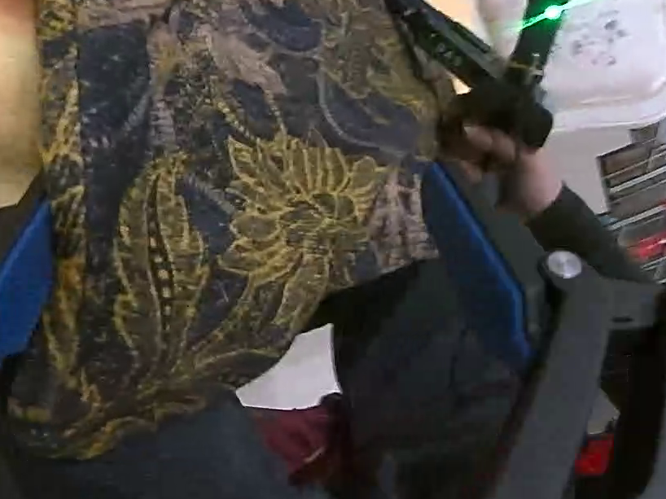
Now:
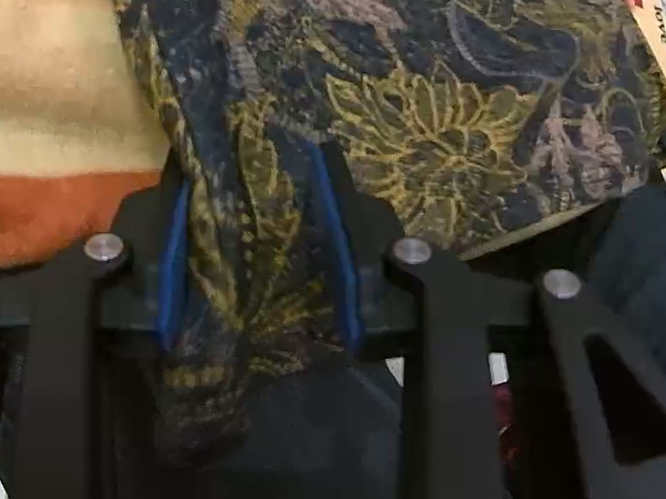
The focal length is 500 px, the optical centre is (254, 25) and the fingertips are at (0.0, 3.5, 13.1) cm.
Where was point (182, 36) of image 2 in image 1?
[104, 97]
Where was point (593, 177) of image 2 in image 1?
[416, 238]
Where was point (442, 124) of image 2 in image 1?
[315, 186]
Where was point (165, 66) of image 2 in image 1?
[81, 120]
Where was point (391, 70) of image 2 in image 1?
[276, 133]
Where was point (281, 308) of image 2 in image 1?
[192, 355]
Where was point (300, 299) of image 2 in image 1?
[207, 347]
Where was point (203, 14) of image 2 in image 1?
[128, 78]
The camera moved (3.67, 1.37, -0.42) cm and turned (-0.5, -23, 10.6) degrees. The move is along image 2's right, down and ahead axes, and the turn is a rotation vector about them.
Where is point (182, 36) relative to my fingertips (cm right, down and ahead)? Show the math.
Match in image 1: (104, 97)
Lens distortion: small
With the camera's turn undone = (104, 97) rotated by (0.5, 23, -10.6) degrees = (323, 97)
Disparity in x = 323 - 182 = 141 px
Pixels from centre = 323 - 254 = 69 px
Depth = (focal length * move right - pixels from centre * move ahead) / disparity = (500 * 3.67 - 69 * (-0.42)) / 141 = (1835 - (-28.98)) / 141 = 1863.98 / 141 = 13.2 cm
Right of the camera = (x - centre x) * depth / focal length = (182 - 254) * 13.2 / 500 = -1.9 cm
Down from the camera = (y - centre y) * depth / focal length = (36 - 25) * 13.2 / 500 = 0.3 cm
From the fingertips = (right, down, depth) - fingertips = (-1.9, 0.3, 13.2) - (0.0, 3.5, 13.1) = (-1.9, -3.2, 0.1) cm
Would the fingertips close on that exact spot? no
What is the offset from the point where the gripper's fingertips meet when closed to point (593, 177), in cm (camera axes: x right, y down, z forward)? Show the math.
Match in image 1: (416, 238)
Lens distortion: too large to triangulate
Depth by eye ~ 19.7 cm
Right of the camera ~ 16.8 cm
Down from the camera ~ 7.5 cm
From the fingertips = (right, down, depth) - fingertips = (16.8, 7.5, 19.7) - (0.0, 3.5, 13.1) = (16.8, 4.0, 6.6) cm
Would the fingertips close on that exact spot? no
